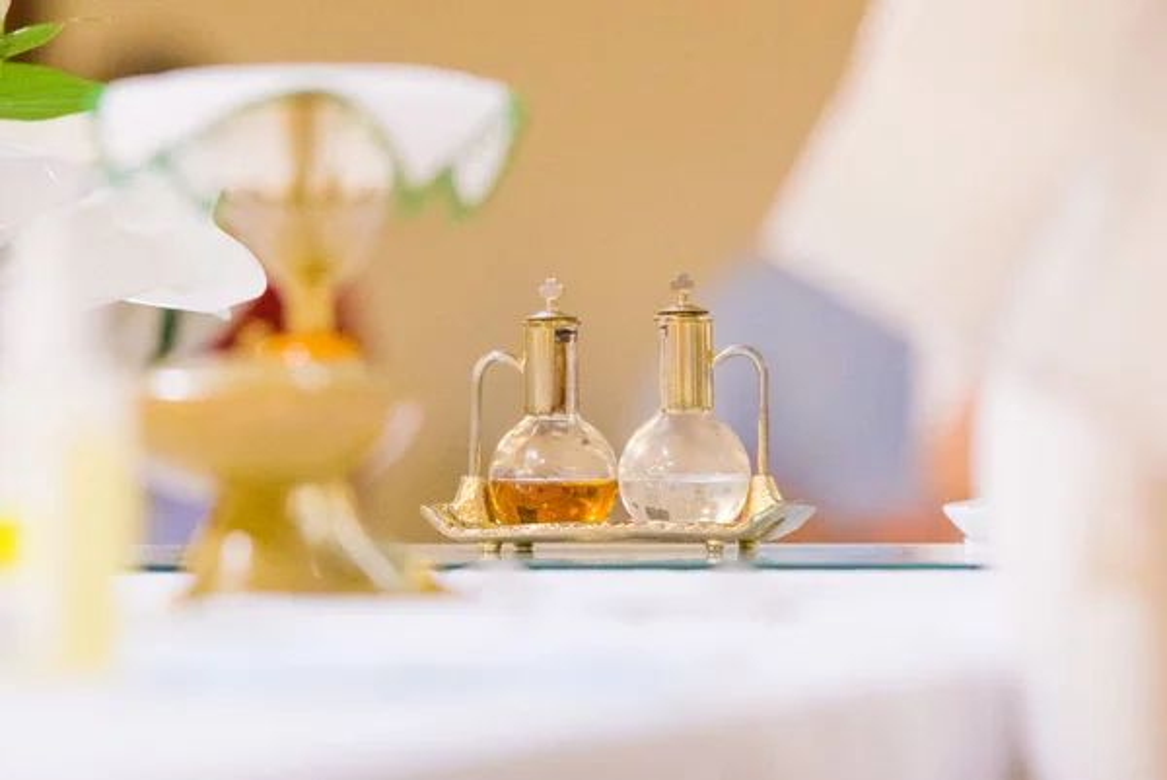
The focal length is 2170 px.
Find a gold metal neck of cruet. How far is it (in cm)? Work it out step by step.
Position in the image: (551, 356)
Endpoints: (549, 279), (551, 413)
Apparent size = sqrt((551 - 549)**2 + (413 - 279)**2) = 134 px
Physical size ~ 7.4 cm
Depth = focal length * physical size / apparent size = 2170 * 7.4 / 134 = 119.8 cm
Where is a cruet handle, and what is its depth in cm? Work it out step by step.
Position in the image: (761, 397)
Endpoints: (743, 345), (769, 471)
Apparent size = sqrt((769 - 743)**2 + (471 - 345)**2) = 129 px
Physical size ~ 7.7 cm
Depth = focal length * physical size / apparent size = 2170 * 7.7 / 129 = 129.5 cm
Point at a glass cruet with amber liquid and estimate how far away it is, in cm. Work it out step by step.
Position in the image: (547, 432)
Endpoints: (541, 286), (551, 522)
Apparent size = sqrt((551 - 541)**2 + (522 - 286)**2) = 236 px
Physical size ~ 13.0 cm
Depth = focal length * physical size / apparent size = 2170 * 13.0 / 236 = 119.5 cm
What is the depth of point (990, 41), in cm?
74.6
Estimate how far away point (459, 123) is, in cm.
82.5
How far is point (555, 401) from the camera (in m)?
1.197
